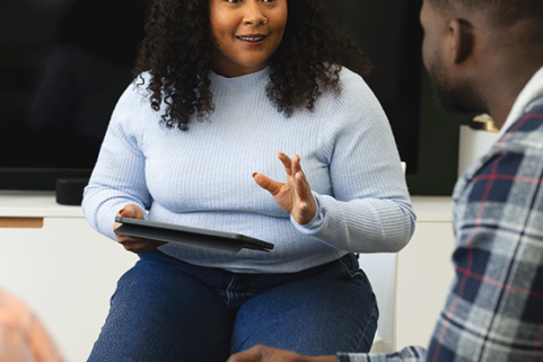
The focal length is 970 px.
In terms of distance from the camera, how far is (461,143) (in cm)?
337

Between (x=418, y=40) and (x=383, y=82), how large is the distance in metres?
0.17

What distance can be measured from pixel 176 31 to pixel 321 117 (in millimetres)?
361

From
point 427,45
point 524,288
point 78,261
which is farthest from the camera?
point 78,261

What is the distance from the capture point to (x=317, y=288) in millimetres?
1726

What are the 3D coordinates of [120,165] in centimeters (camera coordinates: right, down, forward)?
(-30, -3, 192)

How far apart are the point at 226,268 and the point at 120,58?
139 centimetres

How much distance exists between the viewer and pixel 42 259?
2755mm

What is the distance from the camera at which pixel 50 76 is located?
2.94 metres

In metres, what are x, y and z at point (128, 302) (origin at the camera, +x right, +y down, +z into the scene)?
(-0.25, 0.21, 1.68)

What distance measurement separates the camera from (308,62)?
1.89 meters

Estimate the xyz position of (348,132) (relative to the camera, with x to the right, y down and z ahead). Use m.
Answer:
(0.14, -0.09, 1.82)

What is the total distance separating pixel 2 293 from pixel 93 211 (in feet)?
4.03

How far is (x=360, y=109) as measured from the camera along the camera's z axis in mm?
1844

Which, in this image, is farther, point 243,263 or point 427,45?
point 243,263

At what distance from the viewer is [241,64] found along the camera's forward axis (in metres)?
1.91

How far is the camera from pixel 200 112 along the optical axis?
6.15 ft

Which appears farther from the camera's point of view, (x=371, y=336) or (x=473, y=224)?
(x=371, y=336)

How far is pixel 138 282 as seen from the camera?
1.73 meters

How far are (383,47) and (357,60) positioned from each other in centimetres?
109

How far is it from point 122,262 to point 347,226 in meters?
1.22

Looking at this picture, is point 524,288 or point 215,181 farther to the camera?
point 215,181

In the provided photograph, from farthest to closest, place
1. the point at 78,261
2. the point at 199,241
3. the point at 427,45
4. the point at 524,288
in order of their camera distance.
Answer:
the point at 78,261 → the point at 199,241 → the point at 427,45 → the point at 524,288
